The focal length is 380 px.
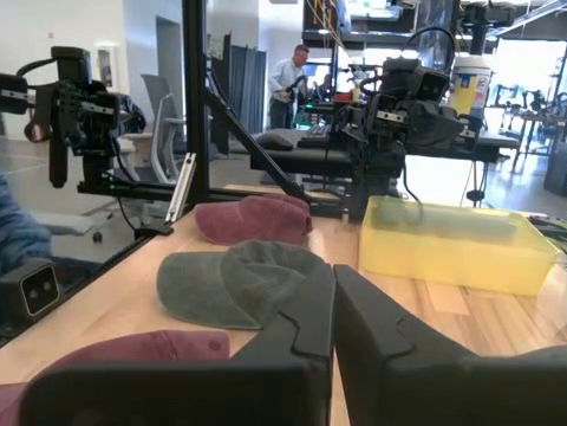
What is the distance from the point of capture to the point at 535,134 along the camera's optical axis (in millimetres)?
4177

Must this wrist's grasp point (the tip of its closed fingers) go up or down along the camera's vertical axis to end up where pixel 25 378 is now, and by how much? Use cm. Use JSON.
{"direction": "down", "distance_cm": 12.0}

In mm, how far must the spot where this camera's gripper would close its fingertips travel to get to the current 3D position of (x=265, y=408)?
75

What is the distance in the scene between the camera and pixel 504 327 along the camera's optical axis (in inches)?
16.59

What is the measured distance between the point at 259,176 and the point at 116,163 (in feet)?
1.058

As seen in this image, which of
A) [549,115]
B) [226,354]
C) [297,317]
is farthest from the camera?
[549,115]

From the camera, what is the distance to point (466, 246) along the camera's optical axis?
19.29 inches

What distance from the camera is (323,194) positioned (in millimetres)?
884

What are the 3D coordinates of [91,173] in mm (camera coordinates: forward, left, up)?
(852, 419, 86)

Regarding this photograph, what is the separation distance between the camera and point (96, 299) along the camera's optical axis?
1.469ft

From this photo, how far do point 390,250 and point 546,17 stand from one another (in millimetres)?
4945

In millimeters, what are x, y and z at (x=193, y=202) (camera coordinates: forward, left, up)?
(793, 184, 20)

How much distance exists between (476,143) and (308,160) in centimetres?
43.6

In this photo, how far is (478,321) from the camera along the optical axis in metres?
0.433

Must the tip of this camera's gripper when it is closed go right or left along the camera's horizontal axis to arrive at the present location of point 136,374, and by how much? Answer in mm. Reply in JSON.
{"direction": "left", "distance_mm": 28}

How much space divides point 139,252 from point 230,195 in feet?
0.935

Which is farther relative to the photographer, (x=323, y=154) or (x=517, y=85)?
(x=517, y=85)

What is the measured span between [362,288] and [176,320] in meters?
0.371

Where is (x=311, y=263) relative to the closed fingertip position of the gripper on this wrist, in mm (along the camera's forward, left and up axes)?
(354, -19, -42)

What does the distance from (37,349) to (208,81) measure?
54.9cm

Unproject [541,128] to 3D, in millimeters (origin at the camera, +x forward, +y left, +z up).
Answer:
(4145, -2889, 944)

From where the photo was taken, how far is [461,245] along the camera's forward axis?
0.492 meters

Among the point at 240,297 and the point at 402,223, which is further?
the point at 402,223

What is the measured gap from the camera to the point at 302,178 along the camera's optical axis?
1.078m

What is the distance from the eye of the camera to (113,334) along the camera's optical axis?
0.389 metres

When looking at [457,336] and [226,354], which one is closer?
[226,354]

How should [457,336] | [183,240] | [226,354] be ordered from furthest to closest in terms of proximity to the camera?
[183,240] → [457,336] → [226,354]
